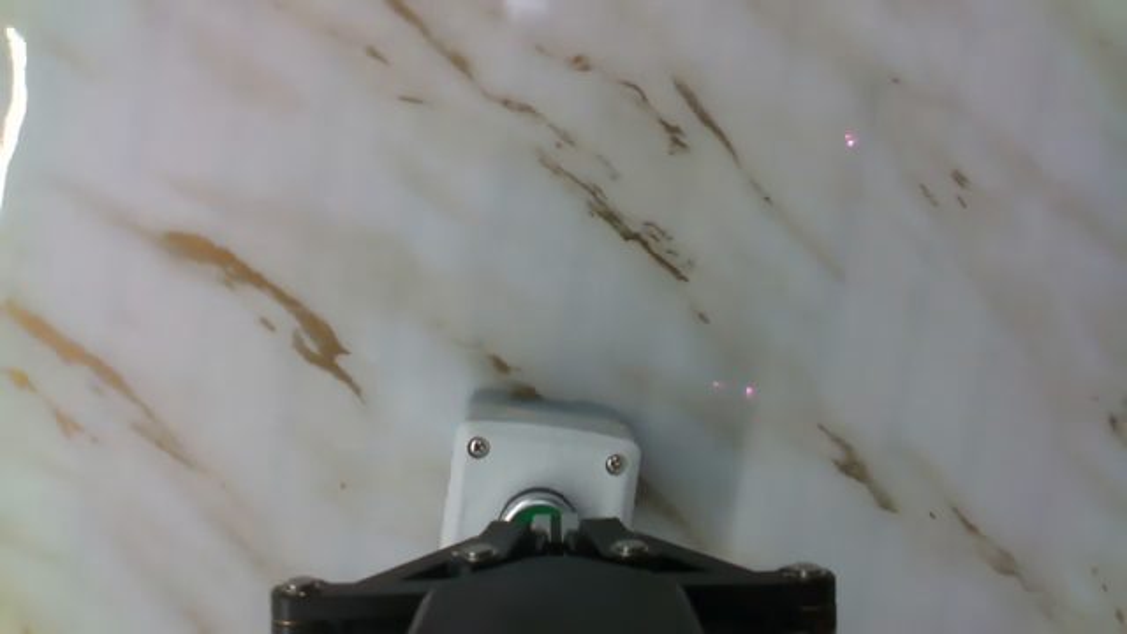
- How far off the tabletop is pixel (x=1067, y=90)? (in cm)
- Measured up from the tabletop, pixel (x=1067, y=90) is at 0.0 cm.
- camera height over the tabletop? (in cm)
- The camera is 35.5 cm above the tabletop.
